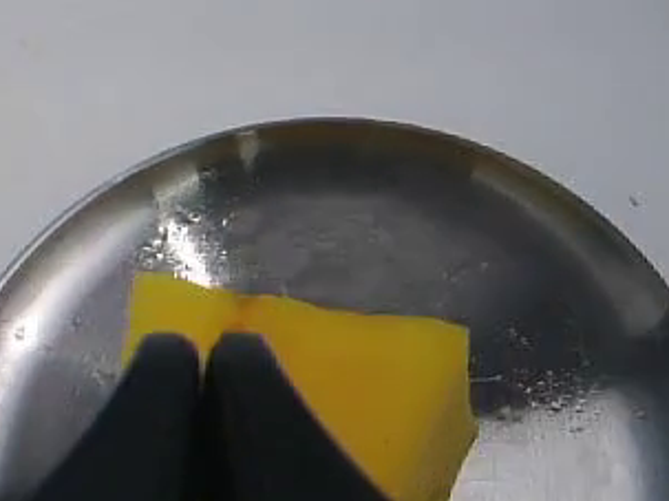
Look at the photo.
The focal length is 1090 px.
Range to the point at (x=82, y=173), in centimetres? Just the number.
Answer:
46.1
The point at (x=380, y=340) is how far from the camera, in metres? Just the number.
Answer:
0.333
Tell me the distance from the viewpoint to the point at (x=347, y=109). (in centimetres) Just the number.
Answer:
46.6
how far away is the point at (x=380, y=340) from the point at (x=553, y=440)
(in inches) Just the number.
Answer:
3.3
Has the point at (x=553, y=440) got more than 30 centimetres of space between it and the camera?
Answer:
Yep
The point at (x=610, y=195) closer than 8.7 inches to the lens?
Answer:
Nope
